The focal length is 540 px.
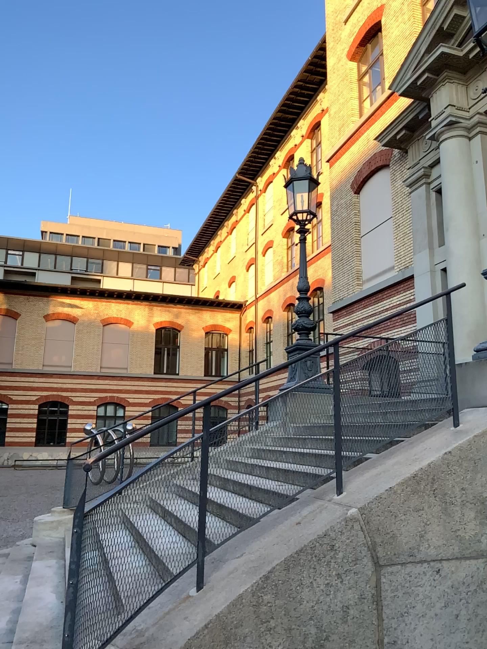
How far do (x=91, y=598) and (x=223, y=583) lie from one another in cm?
76

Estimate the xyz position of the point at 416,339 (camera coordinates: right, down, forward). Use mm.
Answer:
(1267, 162, 3936)

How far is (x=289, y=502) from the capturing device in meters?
3.40

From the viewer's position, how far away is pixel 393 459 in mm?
3584

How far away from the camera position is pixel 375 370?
374cm

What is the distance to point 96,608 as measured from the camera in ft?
7.71

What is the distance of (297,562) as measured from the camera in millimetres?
2906

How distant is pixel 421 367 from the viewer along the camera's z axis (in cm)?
393

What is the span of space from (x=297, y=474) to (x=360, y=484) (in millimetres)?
419

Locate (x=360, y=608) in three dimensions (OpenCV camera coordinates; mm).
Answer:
(659, 1628, 3016)

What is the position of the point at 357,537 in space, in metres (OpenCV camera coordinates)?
(0.66, 1.27, 3.11)

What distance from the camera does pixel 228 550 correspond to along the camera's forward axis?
10.3 feet

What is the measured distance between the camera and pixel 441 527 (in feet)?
10.9

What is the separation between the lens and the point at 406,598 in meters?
3.14
